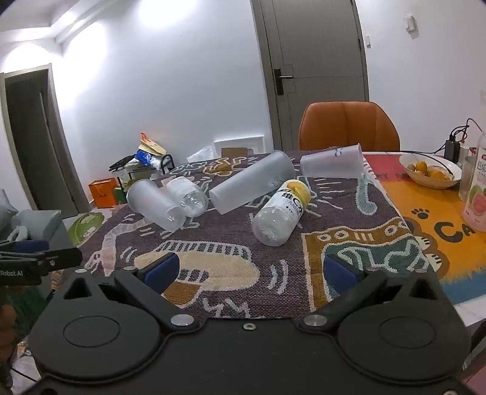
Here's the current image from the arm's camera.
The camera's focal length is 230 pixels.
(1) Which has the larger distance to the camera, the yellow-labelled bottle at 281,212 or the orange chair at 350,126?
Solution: orange chair
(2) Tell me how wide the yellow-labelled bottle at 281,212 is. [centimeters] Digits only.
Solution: 5.8
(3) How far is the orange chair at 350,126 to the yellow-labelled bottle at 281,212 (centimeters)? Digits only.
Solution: 78.2
